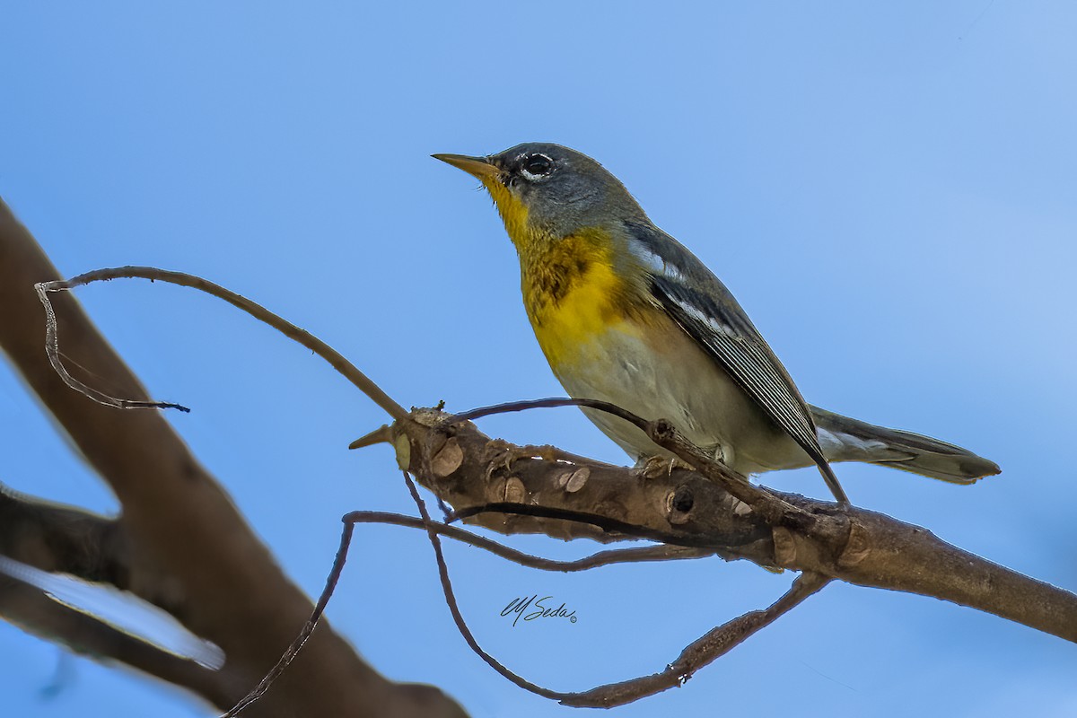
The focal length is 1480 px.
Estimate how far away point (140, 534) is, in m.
0.221
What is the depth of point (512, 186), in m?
0.305
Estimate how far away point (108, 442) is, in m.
0.227
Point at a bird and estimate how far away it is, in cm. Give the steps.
Location: (669, 332)
Opposite edges: (432, 155), (970, 482)
Apparent size = sqrt((970 - 432)^2 + (482 - 155)^2) = 630 px
Actual size ≈ 11.8 cm
Depth = focal length * actual size / apparent size = 1480 * 11.8 / 630 = 27.7 cm
